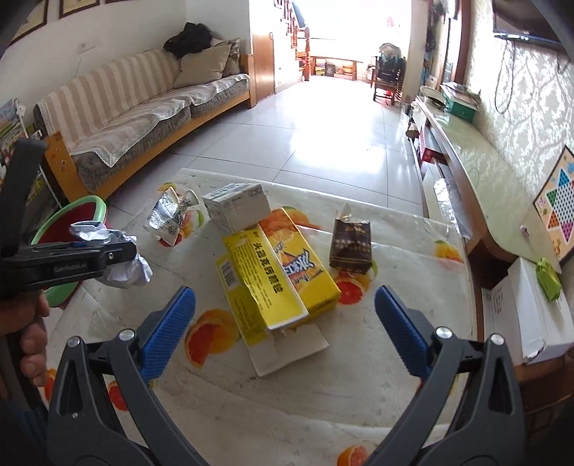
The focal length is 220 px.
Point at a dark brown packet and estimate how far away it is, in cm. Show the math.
Position in the image: (349, 243)
Opposite edges: (332, 235), (371, 241)
Span in the image = √((371 - 332)² + (241 - 235)²) = 39 px
Real span ≈ 4.7 cm
Distance from the camera = focal length · real span / span in the image = 220 · 4.7 / 39 = 26.5 cm
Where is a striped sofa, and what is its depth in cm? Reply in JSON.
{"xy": [144, 107], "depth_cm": 115.2}
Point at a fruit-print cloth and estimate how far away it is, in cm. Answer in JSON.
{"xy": [323, 375], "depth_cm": 17.0}
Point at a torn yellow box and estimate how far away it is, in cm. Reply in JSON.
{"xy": [272, 283], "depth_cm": 19.2}
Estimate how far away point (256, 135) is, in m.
1.529
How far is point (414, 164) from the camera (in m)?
1.301
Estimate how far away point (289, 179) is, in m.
1.143
